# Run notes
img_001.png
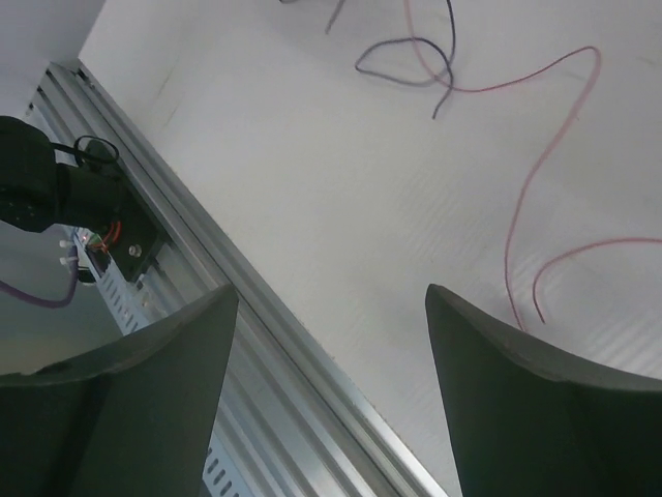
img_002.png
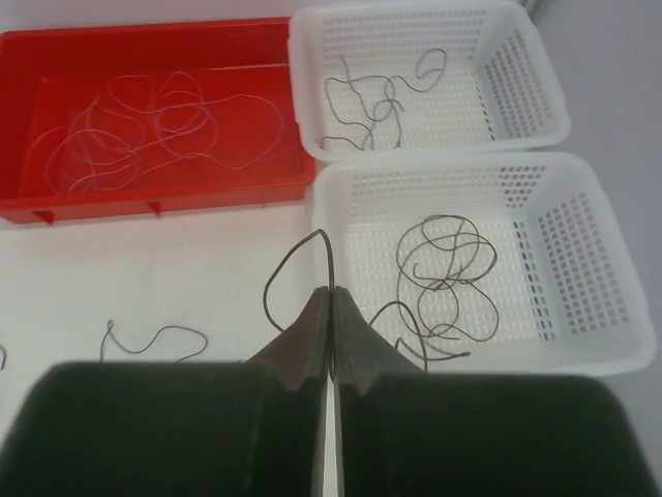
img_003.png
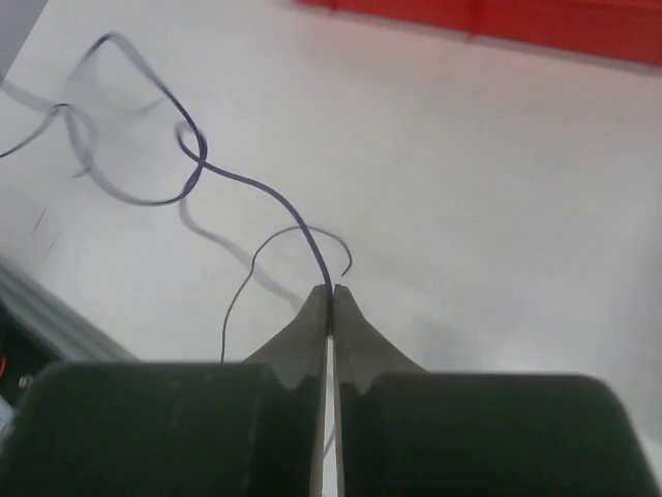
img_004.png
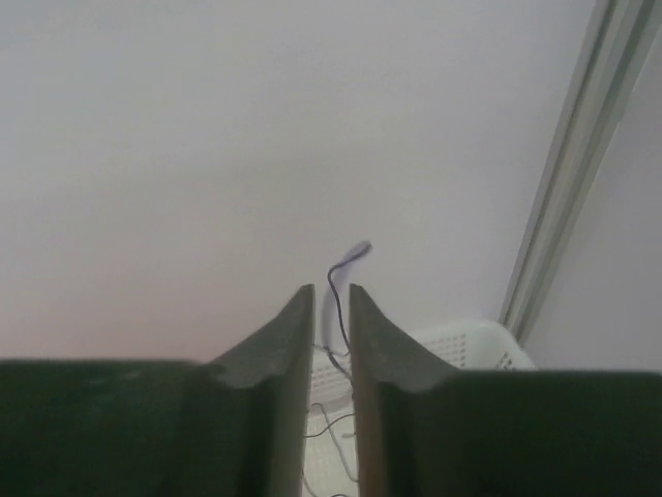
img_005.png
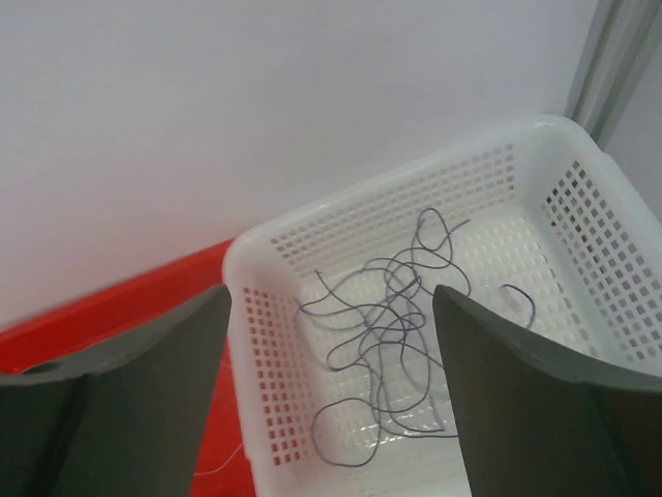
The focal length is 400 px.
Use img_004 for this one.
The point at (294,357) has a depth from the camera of 82 millimeters.
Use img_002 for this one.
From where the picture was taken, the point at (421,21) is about 618 millimeters away.
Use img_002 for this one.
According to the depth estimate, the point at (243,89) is 653 millimeters from the camera.
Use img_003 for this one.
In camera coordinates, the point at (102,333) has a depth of 426 millimeters.
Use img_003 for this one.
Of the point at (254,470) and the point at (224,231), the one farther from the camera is the point at (224,231).
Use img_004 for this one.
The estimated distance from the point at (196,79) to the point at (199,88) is 7 millimeters.
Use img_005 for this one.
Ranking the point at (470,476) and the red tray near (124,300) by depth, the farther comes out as the red tray near (124,300).
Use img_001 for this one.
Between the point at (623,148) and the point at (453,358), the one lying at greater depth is the point at (623,148).
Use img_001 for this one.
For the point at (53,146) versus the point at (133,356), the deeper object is the point at (53,146).
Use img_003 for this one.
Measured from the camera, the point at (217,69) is 460 millimeters away.
